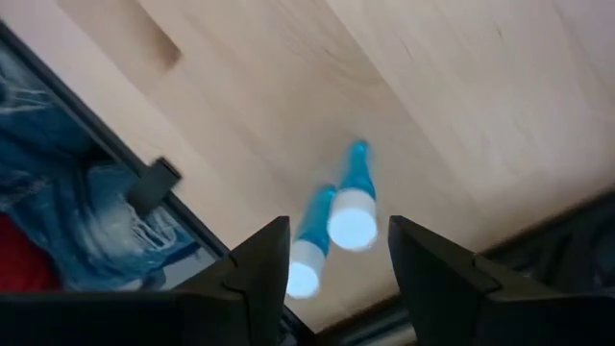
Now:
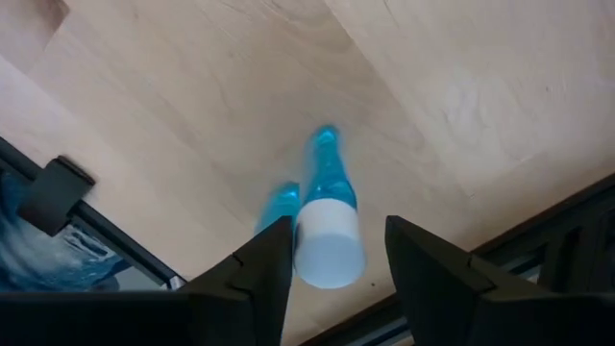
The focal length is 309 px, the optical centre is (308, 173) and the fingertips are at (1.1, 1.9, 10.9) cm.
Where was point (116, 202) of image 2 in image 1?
[197, 194]
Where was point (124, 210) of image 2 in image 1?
[200, 201]
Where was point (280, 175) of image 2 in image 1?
[321, 177]
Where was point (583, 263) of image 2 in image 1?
[570, 265]
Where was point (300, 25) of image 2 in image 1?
[344, 66]
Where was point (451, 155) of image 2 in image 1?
[461, 168]
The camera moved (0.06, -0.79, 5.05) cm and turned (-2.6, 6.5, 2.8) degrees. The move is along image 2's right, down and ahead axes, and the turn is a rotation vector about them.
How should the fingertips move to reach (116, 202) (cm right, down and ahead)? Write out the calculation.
Match in image 1: (197, 194)
Lens distortion: small
With the camera's turn undone = (197, 194) rotated by (2.6, -6.5, -2.8) degrees = (157, 187)
Parallax in x = 157 - 116 = 41 px
Pixels from centre = 157 - 308 = -151 px
Depth = (focal length * move right - pixels from centre * move ahead) / parallax = (309 * 0.06 - (-151) * 5.05) / 41 = (18.54 - (-762.55)) / 41 = 781.09 / 41 = 19.1 cm
Right of the camera = (x - centre x) * depth / focal length = (116 - 308) * 19.1 / 309 = -11.9 cm
Down from the camera = (y - centre y) * depth / focal length = (202 - 173) * 19.1 / 309 = 1.8 cm
From the fingertips = (right, down, depth) - fingertips = (-11.9, 1.8, 19.1) - (1.1, 1.9, 10.9) = (-13.0, -0.1, 8.2) cm
Is that point where the fingertips would close? no
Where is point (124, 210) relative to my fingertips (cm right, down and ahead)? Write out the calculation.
Match in image 1: (200, 201)
Lens distortion: small
With the camera's turn undone = (200, 201) rotated by (2.6, -6.5, -2.8) degrees = (161, 194)
Parallax in x = 161 - 124 = 37 px
Pixels from centre = 161 - 308 = -147 px
Depth = (focal length * move right - pixels from centre * move ahead) / parallax = (309 * 0.06 - (-147) * 5.05) / 37 = (18.54 - (-742.35)) / 37 = 760.89 / 37 = 20.6 cm
Right of the camera: about -12.5 cm
Down from the camera: about 2.5 cm
From the fingertips = (right, down, depth) - fingertips = (-12.5, 2.5, 20.6) - (1.1, 1.9, 10.9) = (-13.6, 0.6, 9.7) cm
Is that point where the fingertips would close? no
